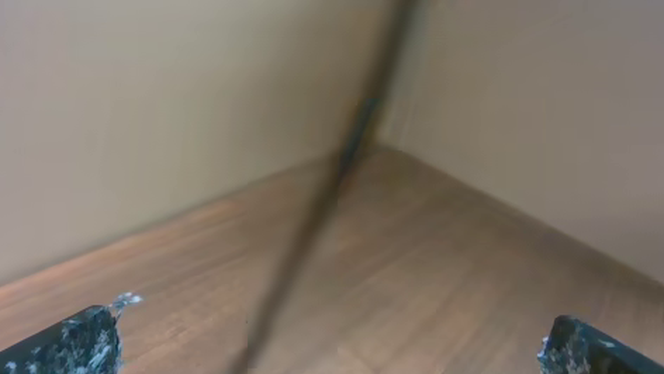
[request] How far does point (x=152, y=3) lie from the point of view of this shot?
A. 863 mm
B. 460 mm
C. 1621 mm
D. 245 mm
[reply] B
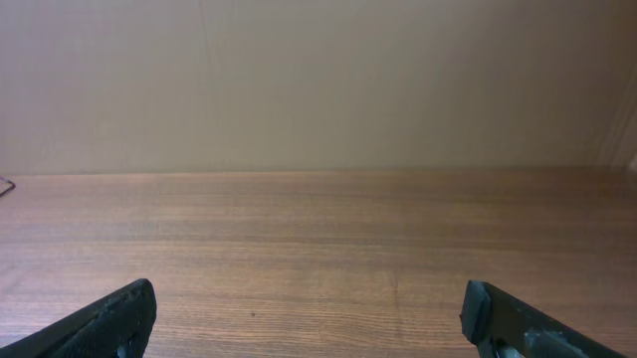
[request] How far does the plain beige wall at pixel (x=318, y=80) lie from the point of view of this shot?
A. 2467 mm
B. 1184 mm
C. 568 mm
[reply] C
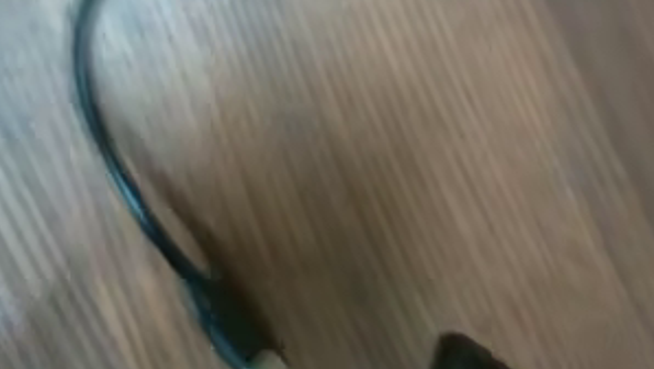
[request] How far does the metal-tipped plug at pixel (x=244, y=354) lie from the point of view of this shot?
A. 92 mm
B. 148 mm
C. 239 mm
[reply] B
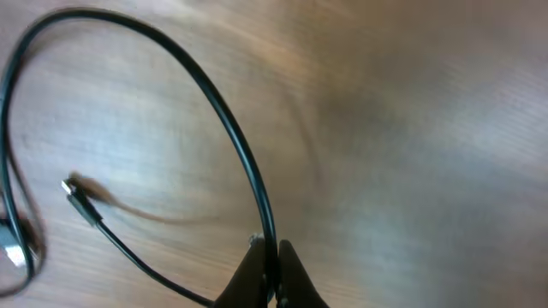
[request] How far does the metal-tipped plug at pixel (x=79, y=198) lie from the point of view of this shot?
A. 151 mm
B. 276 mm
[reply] A
